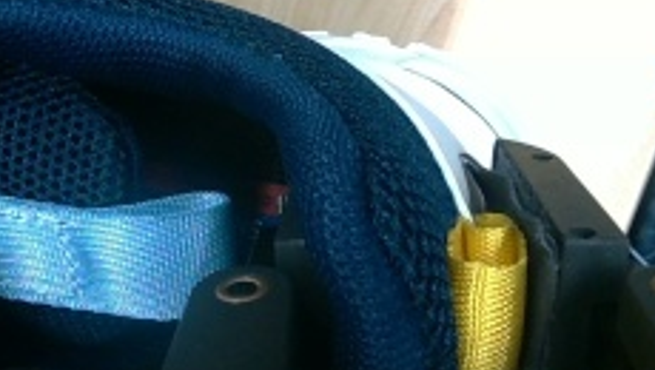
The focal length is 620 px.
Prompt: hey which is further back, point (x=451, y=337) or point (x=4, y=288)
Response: point (x=4, y=288)

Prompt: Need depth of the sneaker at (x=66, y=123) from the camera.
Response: ~0.096 m

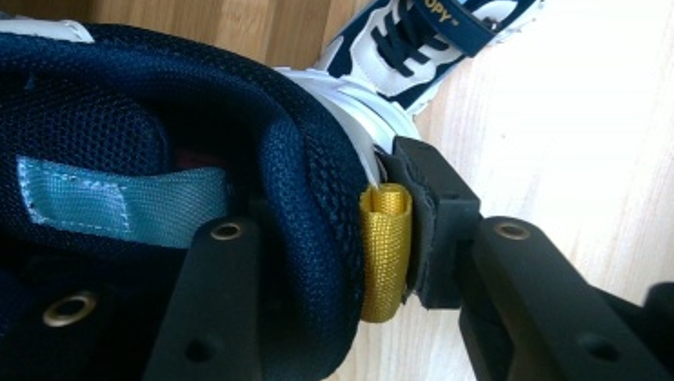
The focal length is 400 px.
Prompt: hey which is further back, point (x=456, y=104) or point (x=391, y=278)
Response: point (x=456, y=104)

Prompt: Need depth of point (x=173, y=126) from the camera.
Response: ~0.098 m

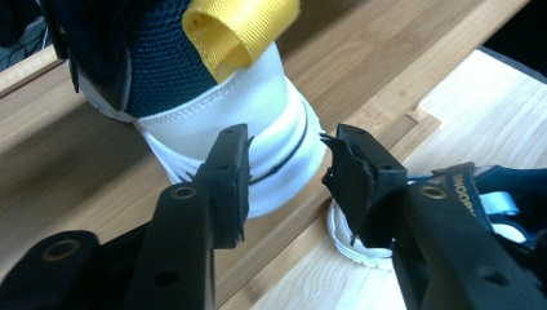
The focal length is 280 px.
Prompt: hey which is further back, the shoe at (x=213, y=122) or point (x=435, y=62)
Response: point (x=435, y=62)

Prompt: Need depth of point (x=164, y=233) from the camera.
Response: ~0.060 m

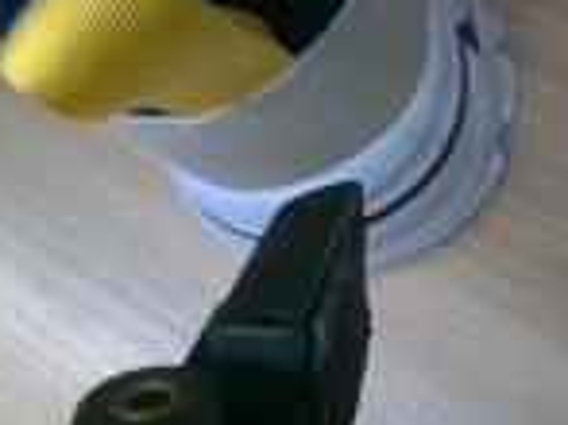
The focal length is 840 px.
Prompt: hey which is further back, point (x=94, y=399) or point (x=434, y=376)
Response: point (x=434, y=376)

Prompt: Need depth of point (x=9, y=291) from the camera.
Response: ~0.225 m

